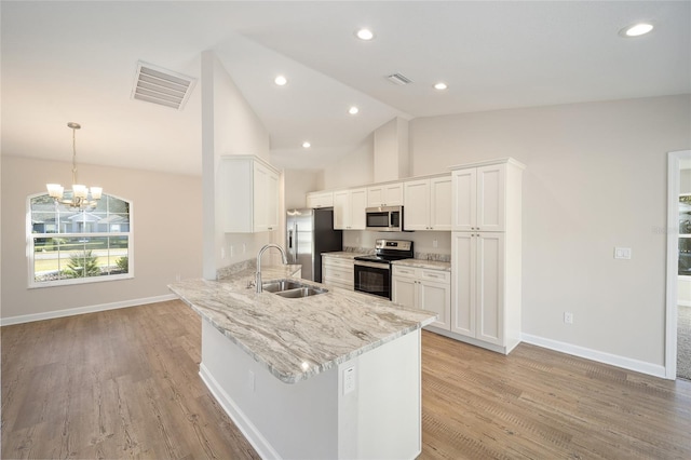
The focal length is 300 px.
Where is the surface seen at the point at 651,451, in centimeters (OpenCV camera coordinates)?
(204, 148, 199)

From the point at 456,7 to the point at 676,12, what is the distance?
1.32 meters

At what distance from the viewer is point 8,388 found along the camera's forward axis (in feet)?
9.07

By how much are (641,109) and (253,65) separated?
399 centimetres

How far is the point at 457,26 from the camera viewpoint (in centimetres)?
221

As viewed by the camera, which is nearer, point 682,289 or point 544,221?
point 544,221

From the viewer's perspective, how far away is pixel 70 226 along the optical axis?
16.4 feet

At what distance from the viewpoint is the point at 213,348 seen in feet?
8.87

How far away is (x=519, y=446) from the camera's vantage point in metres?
2.01

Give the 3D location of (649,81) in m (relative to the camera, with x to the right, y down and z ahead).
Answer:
(2.73, -1.33, 2.67)

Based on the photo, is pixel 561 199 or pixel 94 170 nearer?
pixel 561 199

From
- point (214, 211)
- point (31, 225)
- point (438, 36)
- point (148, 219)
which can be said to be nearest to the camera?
point (438, 36)

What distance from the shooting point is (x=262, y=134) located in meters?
4.61

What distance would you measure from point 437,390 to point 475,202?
2.12m

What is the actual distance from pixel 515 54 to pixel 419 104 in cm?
158

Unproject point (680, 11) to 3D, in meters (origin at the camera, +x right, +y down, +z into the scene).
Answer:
(2.05, -1.34, 1.82)

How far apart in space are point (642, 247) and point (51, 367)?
20.7 feet

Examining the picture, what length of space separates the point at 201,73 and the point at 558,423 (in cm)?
428

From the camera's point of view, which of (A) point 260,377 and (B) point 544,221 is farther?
(B) point 544,221

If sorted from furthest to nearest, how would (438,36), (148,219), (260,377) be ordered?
(148,219) > (438,36) > (260,377)

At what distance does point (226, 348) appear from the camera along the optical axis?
7.99 ft

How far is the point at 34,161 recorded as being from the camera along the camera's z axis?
15.0 feet

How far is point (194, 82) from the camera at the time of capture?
312cm
